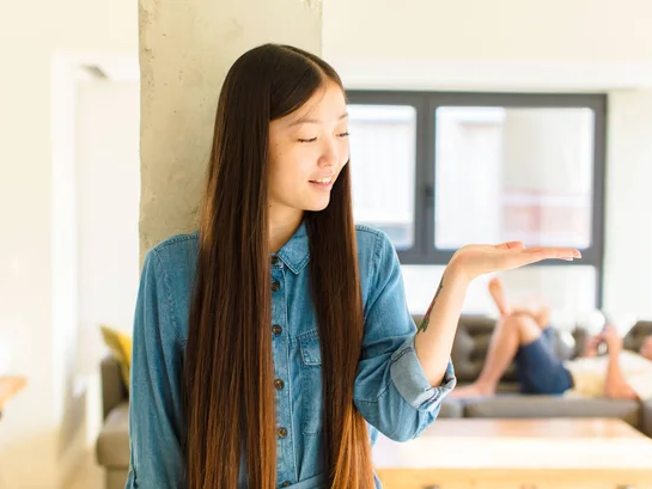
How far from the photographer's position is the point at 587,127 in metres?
5.47

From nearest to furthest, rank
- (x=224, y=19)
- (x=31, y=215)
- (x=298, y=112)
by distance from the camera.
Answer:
(x=298, y=112) < (x=224, y=19) < (x=31, y=215)

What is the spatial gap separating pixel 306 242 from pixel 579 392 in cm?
316

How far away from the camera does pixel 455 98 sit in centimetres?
531

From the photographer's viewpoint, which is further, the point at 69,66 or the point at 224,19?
the point at 69,66

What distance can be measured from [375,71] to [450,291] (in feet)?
11.5

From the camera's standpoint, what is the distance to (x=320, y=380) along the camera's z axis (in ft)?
4.15

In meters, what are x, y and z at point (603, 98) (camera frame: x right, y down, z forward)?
(1.90, -1.00, 5.43)

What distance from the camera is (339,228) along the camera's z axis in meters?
1.27

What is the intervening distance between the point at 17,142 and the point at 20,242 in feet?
1.54

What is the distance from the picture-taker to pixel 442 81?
17.0ft

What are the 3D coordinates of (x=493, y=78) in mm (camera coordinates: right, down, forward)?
(1066, -1058, 5061)

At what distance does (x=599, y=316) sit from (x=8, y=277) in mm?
3174

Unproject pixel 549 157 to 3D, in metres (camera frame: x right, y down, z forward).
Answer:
(1.55, -0.61, 5.52)

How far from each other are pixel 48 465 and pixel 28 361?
52 cm

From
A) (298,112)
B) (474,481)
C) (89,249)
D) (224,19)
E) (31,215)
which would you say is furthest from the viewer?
(89,249)

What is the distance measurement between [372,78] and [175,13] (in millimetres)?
3667

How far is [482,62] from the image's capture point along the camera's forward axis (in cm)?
410

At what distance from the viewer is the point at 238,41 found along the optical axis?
1475 mm

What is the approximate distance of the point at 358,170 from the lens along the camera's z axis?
17.9 ft

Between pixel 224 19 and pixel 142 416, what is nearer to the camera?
pixel 142 416

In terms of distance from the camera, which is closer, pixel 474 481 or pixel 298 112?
pixel 298 112

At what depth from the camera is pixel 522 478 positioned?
279 cm
